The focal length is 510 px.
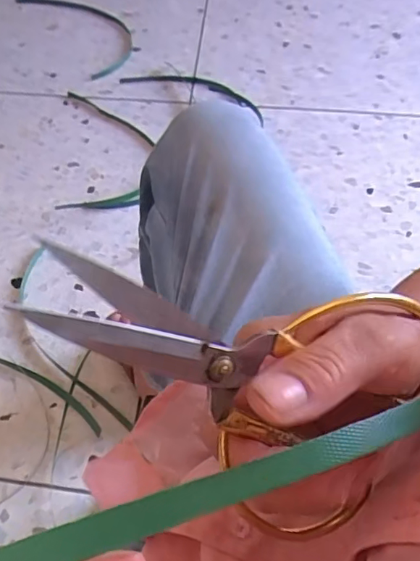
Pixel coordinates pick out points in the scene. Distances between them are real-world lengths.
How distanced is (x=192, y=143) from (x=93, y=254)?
579 mm

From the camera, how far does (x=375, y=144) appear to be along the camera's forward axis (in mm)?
1192

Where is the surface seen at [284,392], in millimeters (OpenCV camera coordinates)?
(24, 37, 170)

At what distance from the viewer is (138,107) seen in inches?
49.12

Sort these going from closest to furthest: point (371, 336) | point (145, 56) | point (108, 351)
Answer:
1. point (108, 351)
2. point (371, 336)
3. point (145, 56)

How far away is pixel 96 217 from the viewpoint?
1.038 metres

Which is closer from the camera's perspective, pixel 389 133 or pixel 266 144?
pixel 266 144

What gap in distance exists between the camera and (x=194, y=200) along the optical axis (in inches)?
17.85

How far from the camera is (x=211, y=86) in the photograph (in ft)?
4.259

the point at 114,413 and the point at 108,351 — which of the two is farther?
the point at 114,413

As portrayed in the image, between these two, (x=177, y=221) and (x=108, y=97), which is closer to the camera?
(x=177, y=221)

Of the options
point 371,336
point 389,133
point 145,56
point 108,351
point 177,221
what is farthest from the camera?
point 145,56

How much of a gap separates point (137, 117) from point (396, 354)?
113.5 centimetres

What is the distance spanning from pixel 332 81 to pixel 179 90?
1.203ft

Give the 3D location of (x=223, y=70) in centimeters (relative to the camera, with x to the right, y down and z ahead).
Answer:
(2.9, -52.5, 134.4)

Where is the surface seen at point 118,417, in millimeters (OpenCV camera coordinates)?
(-143, 214, 778)

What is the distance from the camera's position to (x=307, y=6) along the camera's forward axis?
60.53 inches

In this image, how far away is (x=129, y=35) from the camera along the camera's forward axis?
147.2cm

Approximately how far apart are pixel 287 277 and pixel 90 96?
1.042m

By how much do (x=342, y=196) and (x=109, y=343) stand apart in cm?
99.0

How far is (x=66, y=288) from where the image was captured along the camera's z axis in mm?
949

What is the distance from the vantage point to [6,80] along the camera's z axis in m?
1.341

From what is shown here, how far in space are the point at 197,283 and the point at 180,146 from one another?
13.9cm
